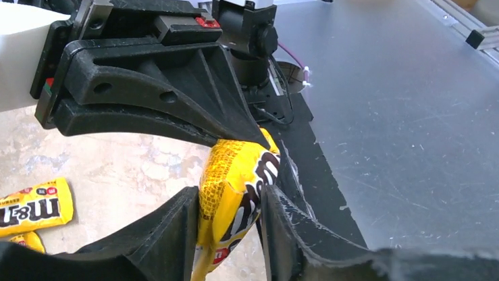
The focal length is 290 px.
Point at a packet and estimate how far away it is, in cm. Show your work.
Pixel: (36, 209)
Opposite edges: (7, 196), (18, 233)
Span in pixels = sqrt((18 - 7)**2 + (233 - 196)**2) = 39 px
Actual span ~ 4.5 cm
Depth = focal length * actual span / span in pixels = 290 * 4.5 / 39 = 33.5 cm
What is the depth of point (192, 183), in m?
0.384
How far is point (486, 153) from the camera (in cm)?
41.0
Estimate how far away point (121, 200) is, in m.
0.366
